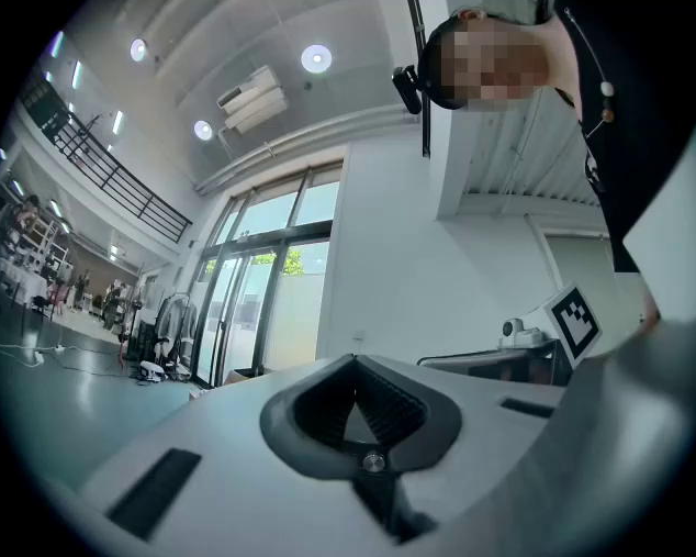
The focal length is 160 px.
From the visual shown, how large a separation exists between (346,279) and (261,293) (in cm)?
143.0

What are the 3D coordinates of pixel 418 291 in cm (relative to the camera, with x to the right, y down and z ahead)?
(61.2, 11.5, 136.8)

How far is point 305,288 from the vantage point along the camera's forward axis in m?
2.102

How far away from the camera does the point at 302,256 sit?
2339 mm

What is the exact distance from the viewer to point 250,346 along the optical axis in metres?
1.991

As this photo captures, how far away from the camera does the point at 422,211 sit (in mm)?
1656

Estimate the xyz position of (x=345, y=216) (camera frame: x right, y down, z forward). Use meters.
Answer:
(-0.034, -0.743, 1.929)

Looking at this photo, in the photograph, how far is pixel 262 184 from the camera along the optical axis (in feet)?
11.881

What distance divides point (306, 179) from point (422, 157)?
2271mm

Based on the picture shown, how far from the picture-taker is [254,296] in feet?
7.570

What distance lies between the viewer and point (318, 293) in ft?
6.583

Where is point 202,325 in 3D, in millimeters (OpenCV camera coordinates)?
(-2674, 879, 2438)

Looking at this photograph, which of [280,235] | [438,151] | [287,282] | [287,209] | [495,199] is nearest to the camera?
[438,151]

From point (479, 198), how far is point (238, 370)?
3.204m

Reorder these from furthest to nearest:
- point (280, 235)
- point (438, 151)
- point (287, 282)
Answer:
1. point (280, 235)
2. point (287, 282)
3. point (438, 151)

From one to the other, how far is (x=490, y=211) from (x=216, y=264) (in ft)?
14.593

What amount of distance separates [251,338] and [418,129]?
4.561m

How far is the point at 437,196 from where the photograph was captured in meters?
1.398

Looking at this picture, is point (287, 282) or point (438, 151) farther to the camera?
point (287, 282)

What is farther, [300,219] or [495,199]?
[300,219]

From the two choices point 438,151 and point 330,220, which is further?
point 330,220

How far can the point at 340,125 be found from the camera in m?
2.553

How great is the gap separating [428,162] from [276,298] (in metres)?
2.908
